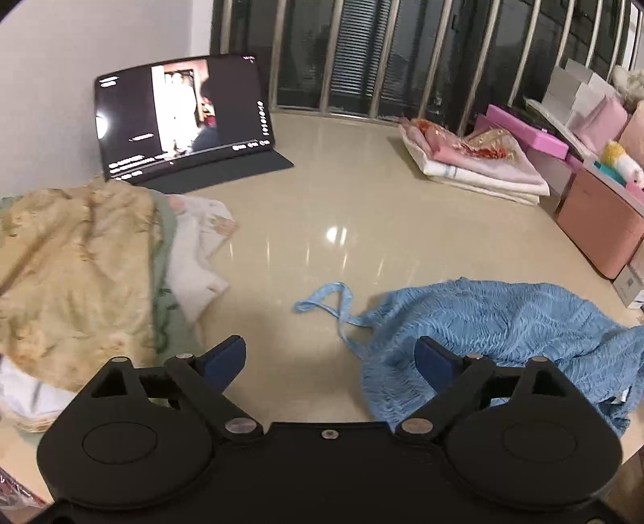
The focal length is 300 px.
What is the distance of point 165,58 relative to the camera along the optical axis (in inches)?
18.77

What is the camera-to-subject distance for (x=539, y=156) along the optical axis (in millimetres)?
535

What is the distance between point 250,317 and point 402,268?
15.6 cm

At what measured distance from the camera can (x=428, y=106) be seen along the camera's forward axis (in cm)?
72.0

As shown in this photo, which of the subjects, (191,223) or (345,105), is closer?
(191,223)

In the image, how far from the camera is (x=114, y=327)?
0.167 metres

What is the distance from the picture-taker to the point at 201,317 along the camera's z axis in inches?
8.63

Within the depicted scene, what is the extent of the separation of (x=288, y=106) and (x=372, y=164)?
1.172ft

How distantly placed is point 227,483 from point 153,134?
1.474 ft

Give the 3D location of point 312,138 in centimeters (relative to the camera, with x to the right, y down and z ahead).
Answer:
(-3.5, -24.5, 53.9)

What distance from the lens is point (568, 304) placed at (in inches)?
8.47

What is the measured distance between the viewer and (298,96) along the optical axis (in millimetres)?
671

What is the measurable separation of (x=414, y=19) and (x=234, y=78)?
50.9cm

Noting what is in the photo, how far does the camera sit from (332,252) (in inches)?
11.81

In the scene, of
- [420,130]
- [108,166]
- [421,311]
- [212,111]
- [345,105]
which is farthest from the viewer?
[345,105]

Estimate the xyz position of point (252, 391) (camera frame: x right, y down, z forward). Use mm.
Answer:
(-52, 83, 184)

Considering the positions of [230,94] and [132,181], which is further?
[230,94]

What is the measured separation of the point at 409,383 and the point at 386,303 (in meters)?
0.092

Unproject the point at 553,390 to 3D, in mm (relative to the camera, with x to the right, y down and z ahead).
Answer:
(66, 37, 65)

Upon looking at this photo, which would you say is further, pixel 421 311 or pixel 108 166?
pixel 108 166

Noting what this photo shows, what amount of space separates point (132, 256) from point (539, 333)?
12.95 inches

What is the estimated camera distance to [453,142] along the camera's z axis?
1.642ft

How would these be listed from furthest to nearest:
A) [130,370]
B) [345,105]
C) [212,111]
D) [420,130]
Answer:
[345,105] > [420,130] > [212,111] > [130,370]
